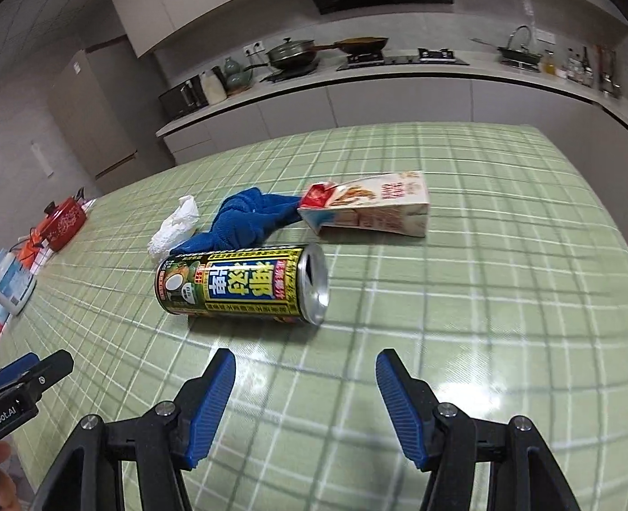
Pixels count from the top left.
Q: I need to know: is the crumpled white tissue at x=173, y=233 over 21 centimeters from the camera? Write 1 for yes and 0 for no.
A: 1
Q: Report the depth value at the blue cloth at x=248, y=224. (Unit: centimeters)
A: 24.2 centimeters
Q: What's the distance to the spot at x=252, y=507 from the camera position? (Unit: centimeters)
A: 10.6 centimeters
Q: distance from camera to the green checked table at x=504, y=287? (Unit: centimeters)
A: 16.5 centimeters
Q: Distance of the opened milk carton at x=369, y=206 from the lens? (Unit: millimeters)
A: 211 millimeters
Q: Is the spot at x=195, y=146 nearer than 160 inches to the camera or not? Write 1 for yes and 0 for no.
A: 1
